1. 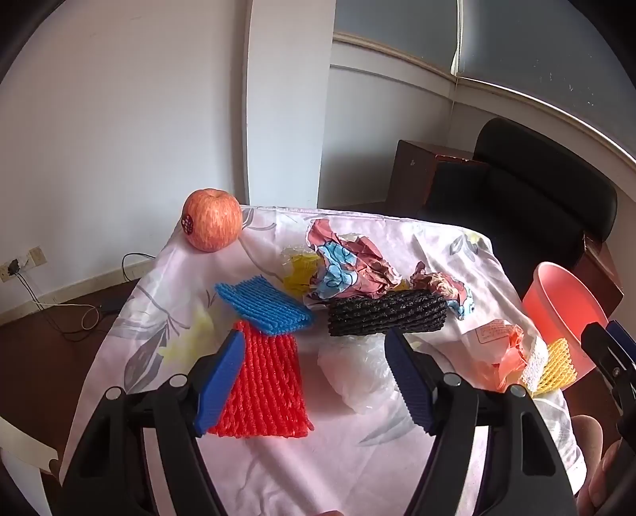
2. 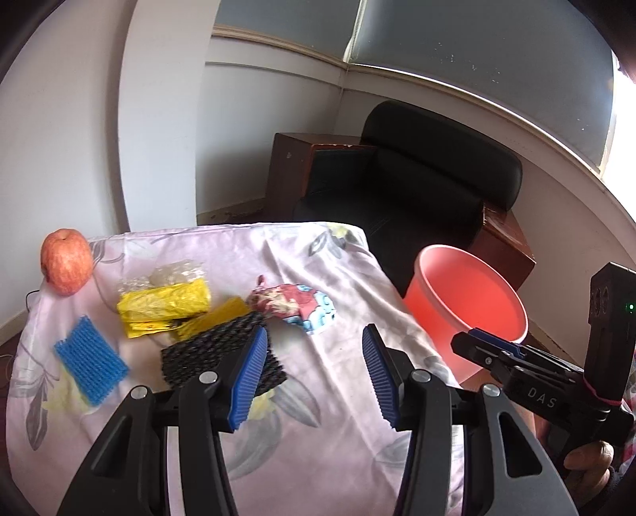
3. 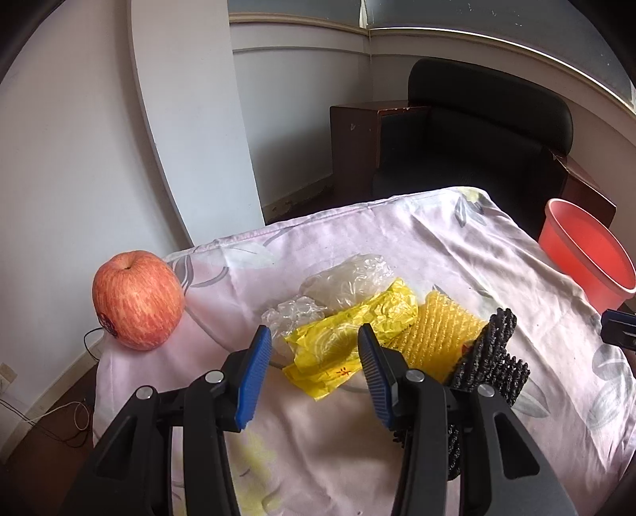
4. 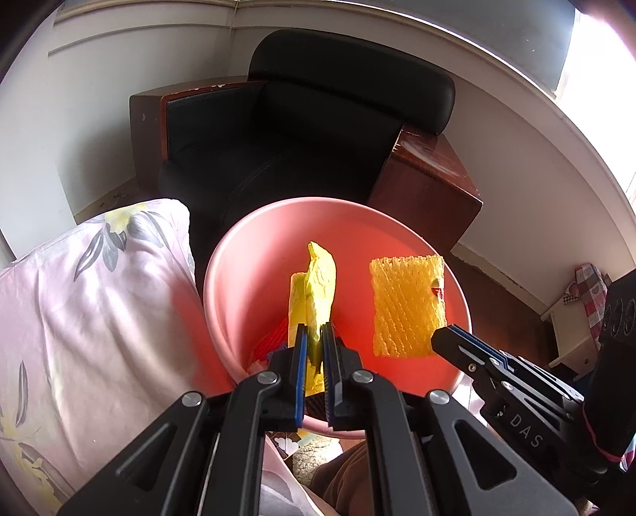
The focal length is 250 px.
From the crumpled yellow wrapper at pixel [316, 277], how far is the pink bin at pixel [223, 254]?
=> About 7.9 centimetres, straight-line.
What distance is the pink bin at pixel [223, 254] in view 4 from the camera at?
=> The camera is 17.3 centimetres from the pink bin at pixel [223, 254] in view 4.
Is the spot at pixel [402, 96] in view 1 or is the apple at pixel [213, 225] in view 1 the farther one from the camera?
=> The spot at pixel [402, 96] in view 1 sits farther back.
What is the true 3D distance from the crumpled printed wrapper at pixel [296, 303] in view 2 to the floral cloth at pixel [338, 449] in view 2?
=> Around 13.4 centimetres.
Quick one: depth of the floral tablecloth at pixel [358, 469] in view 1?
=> Roughly 12.9 centimetres from the viewpoint.
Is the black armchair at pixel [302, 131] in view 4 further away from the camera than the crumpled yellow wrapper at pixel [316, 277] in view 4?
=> Yes.
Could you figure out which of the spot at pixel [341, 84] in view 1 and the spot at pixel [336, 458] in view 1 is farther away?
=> The more distant is the spot at pixel [341, 84] in view 1.
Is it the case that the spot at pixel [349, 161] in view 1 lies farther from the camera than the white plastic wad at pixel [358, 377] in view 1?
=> Yes.
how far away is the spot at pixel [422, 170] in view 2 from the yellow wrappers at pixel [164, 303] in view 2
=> I'd say 106.8 centimetres.
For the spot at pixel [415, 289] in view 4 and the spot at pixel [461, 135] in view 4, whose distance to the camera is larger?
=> The spot at pixel [461, 135] in view 4 is the farther one.
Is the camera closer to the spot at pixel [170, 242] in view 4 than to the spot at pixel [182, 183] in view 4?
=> Yes.
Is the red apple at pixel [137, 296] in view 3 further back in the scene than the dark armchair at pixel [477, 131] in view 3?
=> No.
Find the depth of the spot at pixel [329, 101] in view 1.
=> 89.8 centimetres.
